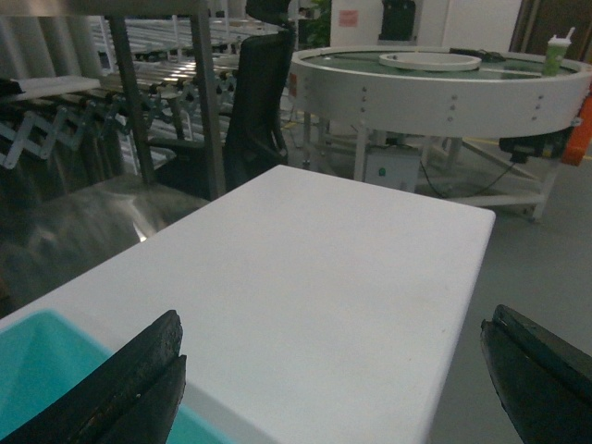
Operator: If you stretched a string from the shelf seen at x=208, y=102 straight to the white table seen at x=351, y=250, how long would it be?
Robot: ~73.9 cm
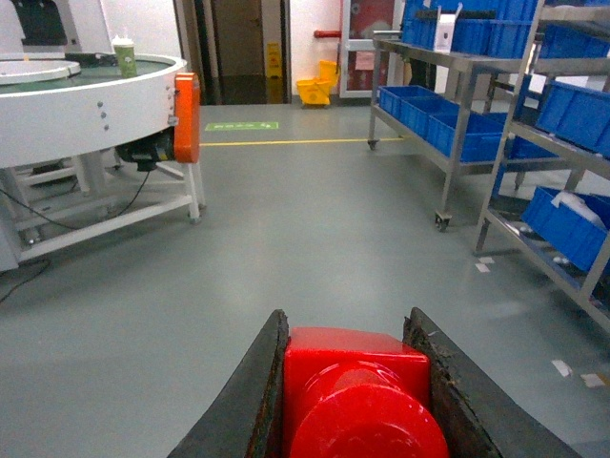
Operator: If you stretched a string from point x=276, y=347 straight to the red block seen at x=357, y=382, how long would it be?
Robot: ~1.8 cm
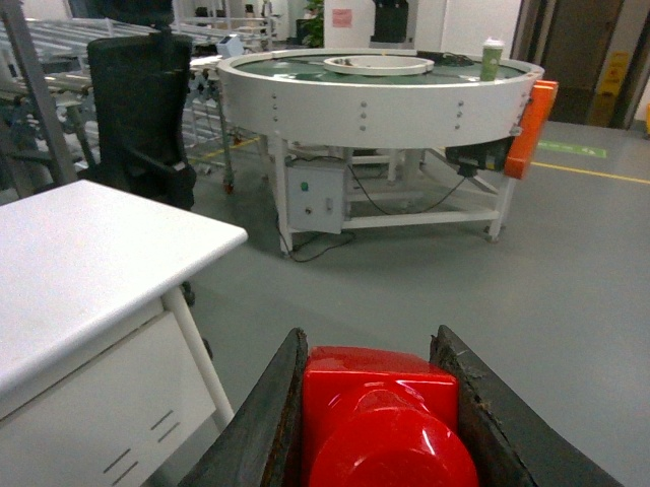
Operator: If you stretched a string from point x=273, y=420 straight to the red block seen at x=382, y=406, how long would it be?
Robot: ~1.8 cm
